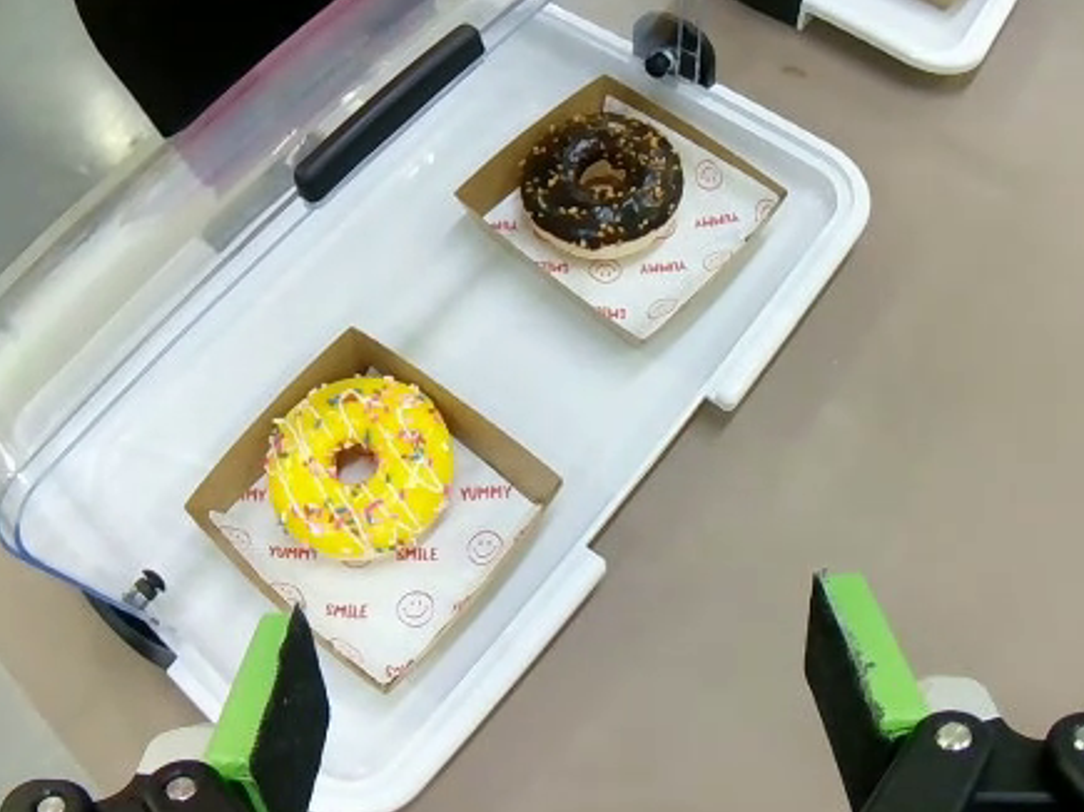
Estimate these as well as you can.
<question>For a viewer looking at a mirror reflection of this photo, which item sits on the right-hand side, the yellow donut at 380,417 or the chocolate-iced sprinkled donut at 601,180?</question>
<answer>the yellow donut</answer>
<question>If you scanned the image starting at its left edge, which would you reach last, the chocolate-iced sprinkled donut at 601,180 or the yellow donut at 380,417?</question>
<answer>the chocolate-iced sprinkled donut</answer>
